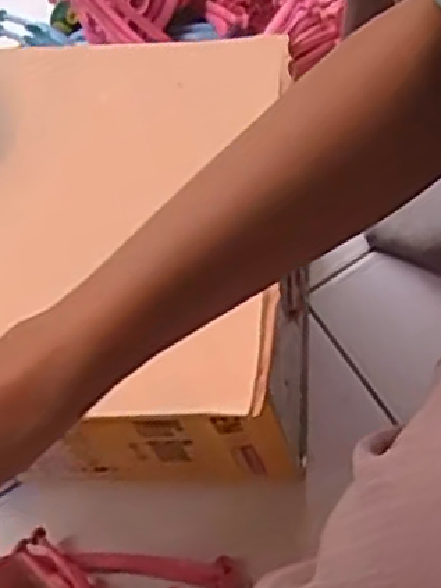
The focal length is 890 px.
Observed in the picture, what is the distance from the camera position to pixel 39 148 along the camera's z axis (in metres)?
0.53

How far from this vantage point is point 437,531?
0.25 m

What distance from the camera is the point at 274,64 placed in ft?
1.69

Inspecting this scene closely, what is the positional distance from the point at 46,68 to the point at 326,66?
0.27 m

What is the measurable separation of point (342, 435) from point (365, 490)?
0.40 meters

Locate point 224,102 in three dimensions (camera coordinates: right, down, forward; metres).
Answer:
(0.002, -0.114, 0.524)

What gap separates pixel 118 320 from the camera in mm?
290

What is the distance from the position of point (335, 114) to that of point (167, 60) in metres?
0.25

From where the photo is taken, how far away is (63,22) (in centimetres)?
84.6

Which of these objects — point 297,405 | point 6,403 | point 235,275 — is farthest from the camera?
point 297,405

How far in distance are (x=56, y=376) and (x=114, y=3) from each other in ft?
1.89

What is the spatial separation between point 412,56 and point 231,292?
107 millimetres

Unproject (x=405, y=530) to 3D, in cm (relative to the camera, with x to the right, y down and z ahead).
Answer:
(5.2, 6.5, 25.4)

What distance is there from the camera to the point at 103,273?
30.8 cm

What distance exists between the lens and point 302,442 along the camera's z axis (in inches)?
26.00

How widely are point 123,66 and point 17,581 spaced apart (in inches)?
12.49

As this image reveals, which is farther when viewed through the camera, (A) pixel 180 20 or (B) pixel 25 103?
(A) pixel 180 20

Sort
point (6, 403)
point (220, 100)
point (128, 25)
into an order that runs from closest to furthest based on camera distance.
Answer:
point (6, 403) → point (220, 100) → point (128, 25)

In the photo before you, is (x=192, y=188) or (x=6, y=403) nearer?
(x=6, y=403)

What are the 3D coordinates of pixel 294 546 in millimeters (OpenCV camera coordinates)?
(52, 173, 640)

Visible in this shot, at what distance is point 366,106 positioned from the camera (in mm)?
309

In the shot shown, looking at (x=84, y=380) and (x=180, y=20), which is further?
(x=180, y=20)

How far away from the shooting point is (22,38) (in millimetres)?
845
